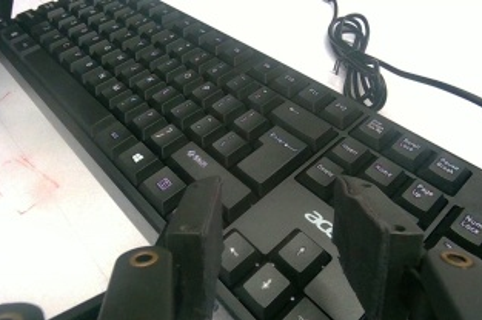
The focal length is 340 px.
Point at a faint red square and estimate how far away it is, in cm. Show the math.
Location: (17, 182)
Edge pixels: (4, 202), (33, 164)
Size in pixels = sqrt((33 - 4)**2 + (202 - 164)**2) = 48 px
Actual size ~ 2.6 cm
Depth = focal length * actual size / size in pixels = 340 * 2.6 / 48 = 18.4 cm
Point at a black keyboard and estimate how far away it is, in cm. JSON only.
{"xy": [185, 110], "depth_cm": 18.7}
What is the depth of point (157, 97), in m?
0.195
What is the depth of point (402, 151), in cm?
15.9
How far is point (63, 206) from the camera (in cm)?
17.5
